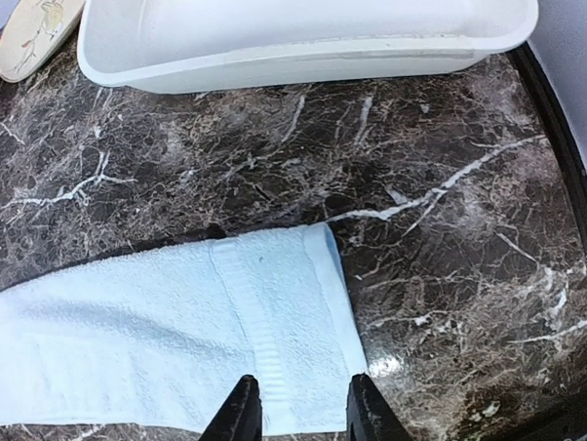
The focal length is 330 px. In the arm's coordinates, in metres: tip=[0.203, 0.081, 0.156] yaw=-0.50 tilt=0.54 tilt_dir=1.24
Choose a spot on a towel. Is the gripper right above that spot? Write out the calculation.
Towel: pixel (146, 337)
Where the gripper would land: (325, 307)
Offset right in the image ~ -0.154 m
Offset up in the image ~ -0.035 m
Image right, in the arm's axes = (cos(yaw), sin(yaw)) = (cos(-0.50), sin(-0.50)) = (0.878, -0.479)
Image up, in the arm's axes = (-sin(yaw), cos(yaw)) = (0.479, 0.878)
Move = offset right * image right + offset up * image up = -0.154 * (0.878, -0.479) + (-0.035) * (0.479, 0.878) = (-0.152, 0.043) m
Goal = tip + move = (0.203, 0.081) + (-0.152, 0.043) = (0.051, 0.124) m
Distance to move = sqrt((-0.152)**2 + 0.043**2) = 0.158 m
Lined up (within 0.02 m)? 0.158 >= 0.02, so no
